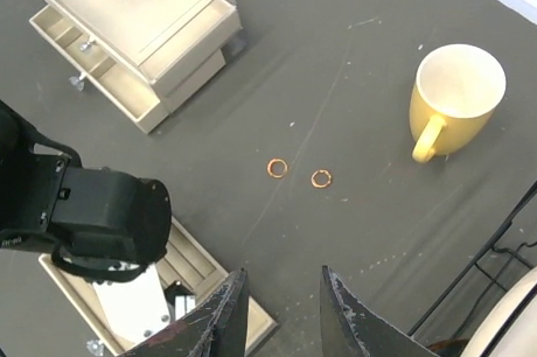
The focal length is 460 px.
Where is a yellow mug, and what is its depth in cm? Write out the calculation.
Pixel: (460, 81)
Opposite edges: (458, 44), (458, 148)
Span in the image = 148 - 44 = 104 px
Physical span: about 10.1 cm
Depth = focal length * physical span / span in the image = 460 * 10.1 / 104 = 44.7 cm
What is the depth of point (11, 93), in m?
0.587
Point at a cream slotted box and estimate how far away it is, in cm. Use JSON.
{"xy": [138, 15], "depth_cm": 54.9}
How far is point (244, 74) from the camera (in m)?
0.567
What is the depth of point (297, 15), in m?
0.589
